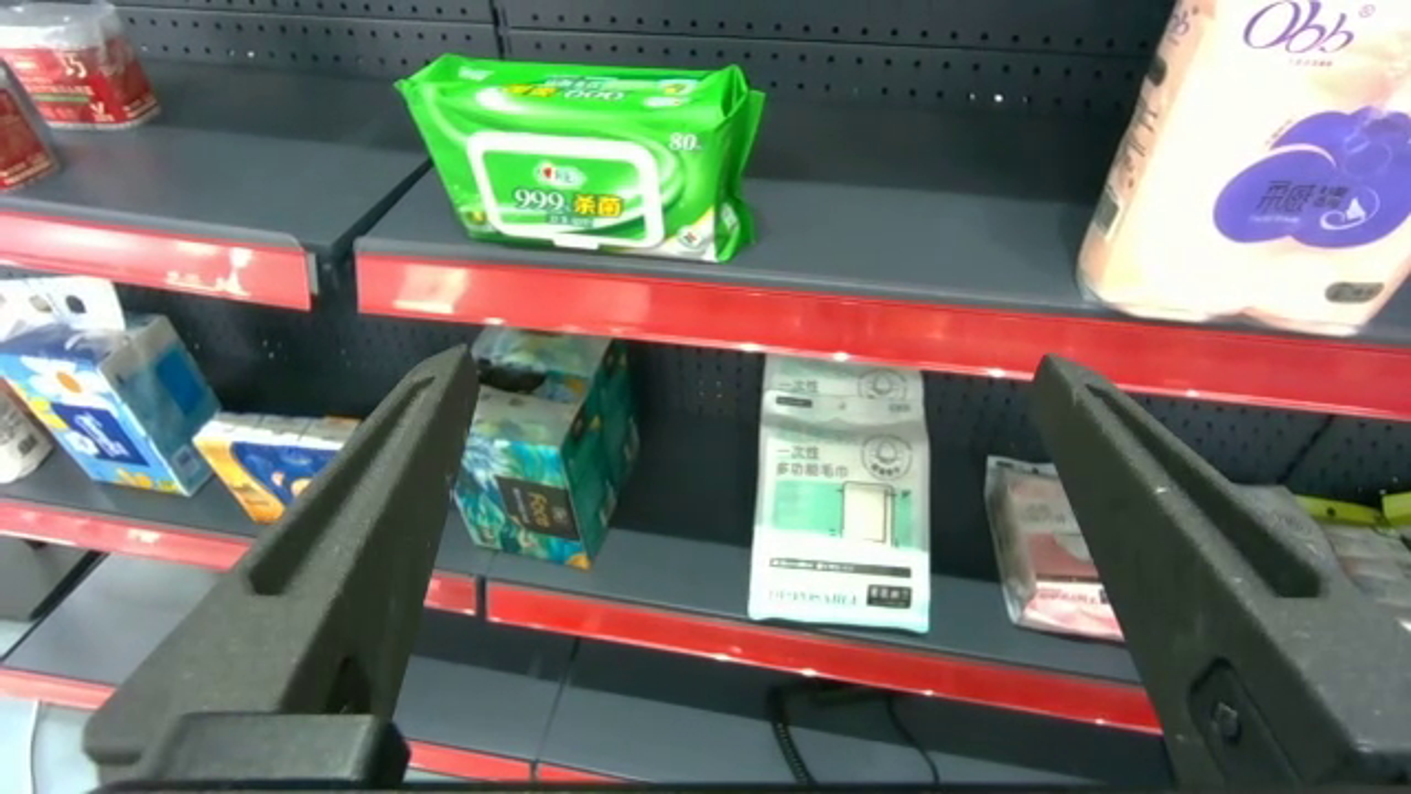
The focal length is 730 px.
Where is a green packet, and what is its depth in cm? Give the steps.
Position in the image: (589, 155)
Opposite edges: (430, 152), (743, 165)
Size in the image = sqrt((743 - 430)^2 + (165 - 152)^2) = 313 px
Actual size ≈ 17.7 cm
Depth = focal length * actual size / size in the image = 730 * 17.7 / 313 = 41.3 cm
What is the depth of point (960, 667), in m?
0.657
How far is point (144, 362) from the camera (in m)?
0.681
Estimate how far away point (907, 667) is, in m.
0.660
